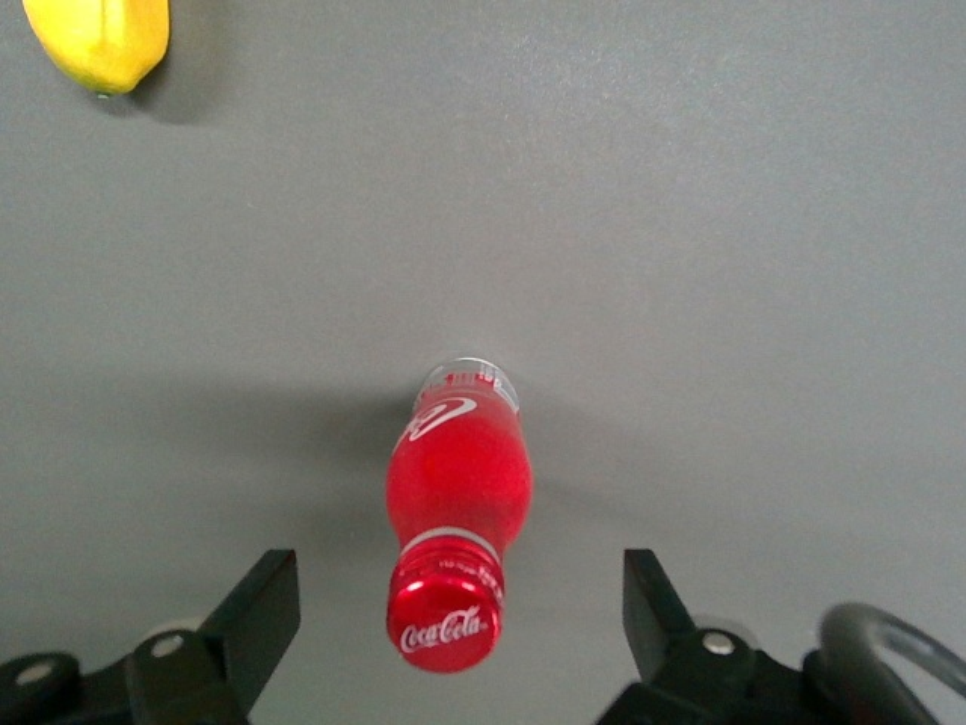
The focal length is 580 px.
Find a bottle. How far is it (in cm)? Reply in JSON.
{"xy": [461, 479], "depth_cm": 16.6}
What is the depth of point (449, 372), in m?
0.29
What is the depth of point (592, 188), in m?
0.29
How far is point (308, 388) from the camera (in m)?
0.30
